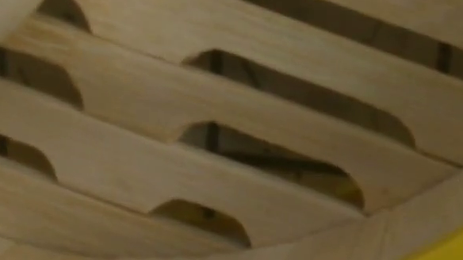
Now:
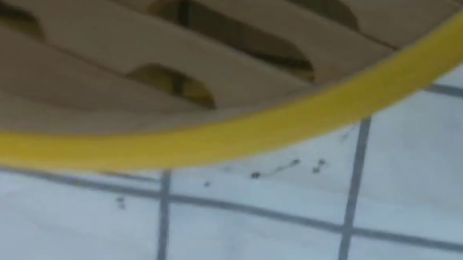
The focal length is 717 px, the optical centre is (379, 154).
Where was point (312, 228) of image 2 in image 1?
out of view
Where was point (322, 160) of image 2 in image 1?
out of view
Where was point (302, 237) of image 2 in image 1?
out of view
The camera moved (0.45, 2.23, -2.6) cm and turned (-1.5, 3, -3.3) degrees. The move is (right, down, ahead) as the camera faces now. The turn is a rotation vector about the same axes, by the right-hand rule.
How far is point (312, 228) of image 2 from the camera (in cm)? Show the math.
Same point in image 1: out of view, so can't triangulate
Depth by eye ≈ 19.0 cm
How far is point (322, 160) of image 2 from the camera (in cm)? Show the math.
Same point in image 1: out of view, so can't triangulate
Depth by eye ≈ 18.5 cm
